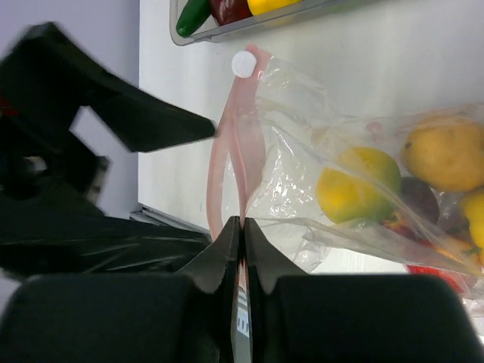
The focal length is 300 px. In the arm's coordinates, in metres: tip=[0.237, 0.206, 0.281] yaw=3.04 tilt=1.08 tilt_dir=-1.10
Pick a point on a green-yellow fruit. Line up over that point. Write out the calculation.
Green-yellow fruit: pixel (346, 197)
Going straight down, the gripper lands at: (380, 200)
Offset right in the image ≈ -0.025 m
Offset up in the image ≈ 0.002 m
Image right, in the arm's axes = (cos(yaw), sin(yaw)) = (cos(3.04), sin(3.04)) = (-0.995, 0.101)
Image up, in the arm's axes = (-sin(yaw), cos(yaw)) = (-0.101, -0.995)
Move = offset right × image right + offset up × image up = -0.025 × (-0.995, 0.101) + 0.002 × (-0.101, -0.995) = (0.025, -0.005) m
Goal = tip + move = (0.237, 0.206) + (0.025, -0.005) = (0.262, 0.201) m
Length of the move = √(0.025² + (-0.005)²) = 0.025 m
Lined up to begin with (within 0.02 m)? 0.025 ≥ 0.02, so no
